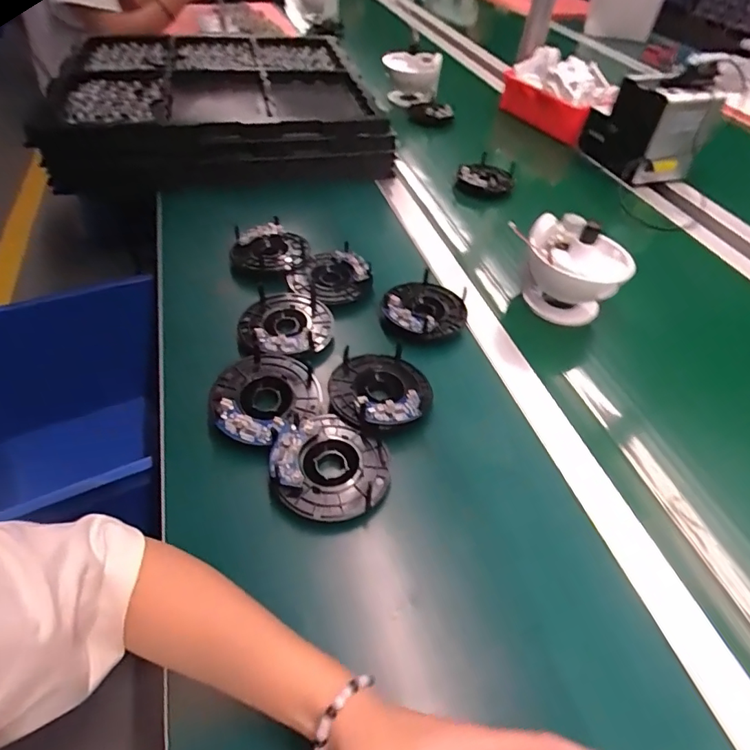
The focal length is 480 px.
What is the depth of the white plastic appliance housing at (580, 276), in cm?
60.1
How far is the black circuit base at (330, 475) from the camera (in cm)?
42.1
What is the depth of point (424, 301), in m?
0.565
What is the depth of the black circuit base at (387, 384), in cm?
47.9
